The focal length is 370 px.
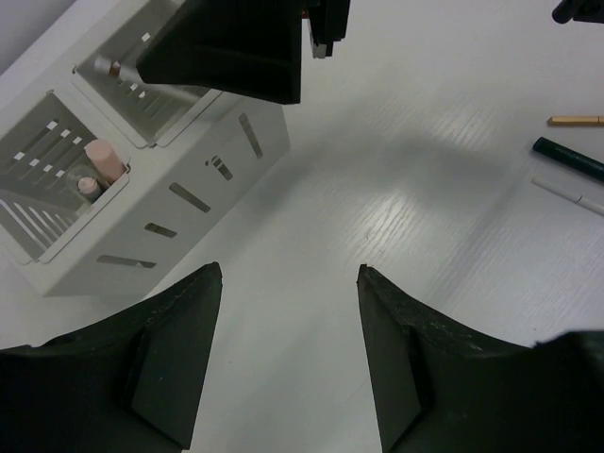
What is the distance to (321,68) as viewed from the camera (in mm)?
358

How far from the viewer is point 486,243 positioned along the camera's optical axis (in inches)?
12.58

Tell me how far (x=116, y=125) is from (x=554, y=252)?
34.9 cm

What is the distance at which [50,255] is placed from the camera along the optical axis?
0.207m

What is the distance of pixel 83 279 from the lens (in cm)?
22.6

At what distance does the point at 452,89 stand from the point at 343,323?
239 mm

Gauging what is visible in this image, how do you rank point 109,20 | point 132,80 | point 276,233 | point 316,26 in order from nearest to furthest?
point 316,26 < point 109,20 < point 132,80 < point 276,233

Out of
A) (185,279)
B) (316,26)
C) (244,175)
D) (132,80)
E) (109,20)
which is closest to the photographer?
(185,279)

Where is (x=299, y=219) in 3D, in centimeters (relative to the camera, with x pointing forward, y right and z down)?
(33.4, -0.5, -0.7)

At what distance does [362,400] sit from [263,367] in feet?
0.285

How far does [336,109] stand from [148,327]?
12.01 inches

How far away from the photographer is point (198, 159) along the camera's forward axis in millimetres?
232

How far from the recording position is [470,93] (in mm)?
344

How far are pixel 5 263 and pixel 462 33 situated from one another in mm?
486

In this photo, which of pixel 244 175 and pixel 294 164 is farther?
pixel 294 164

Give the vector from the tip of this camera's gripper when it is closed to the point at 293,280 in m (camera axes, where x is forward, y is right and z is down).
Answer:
(0.175, -0.004, 0.029)

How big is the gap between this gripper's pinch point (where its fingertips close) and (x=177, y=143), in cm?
11.6

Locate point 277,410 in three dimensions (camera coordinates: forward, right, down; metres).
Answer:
(0.307, -0.023, 0.153)

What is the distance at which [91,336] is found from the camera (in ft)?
0.254

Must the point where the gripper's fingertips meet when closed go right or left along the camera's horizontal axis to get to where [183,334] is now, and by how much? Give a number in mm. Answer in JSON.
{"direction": "left", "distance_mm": 28}

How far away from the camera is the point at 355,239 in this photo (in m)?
0.327

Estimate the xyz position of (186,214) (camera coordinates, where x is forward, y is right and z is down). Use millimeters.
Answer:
(274, -88, -9)

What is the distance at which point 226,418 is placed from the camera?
30.8 centimetres

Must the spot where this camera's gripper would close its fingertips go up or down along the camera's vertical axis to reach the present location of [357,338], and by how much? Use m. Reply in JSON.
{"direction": "down", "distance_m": 0.076}

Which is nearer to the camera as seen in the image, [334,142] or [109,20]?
[109,20]

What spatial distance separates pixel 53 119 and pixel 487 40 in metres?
0.374

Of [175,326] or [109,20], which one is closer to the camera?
[175,326]
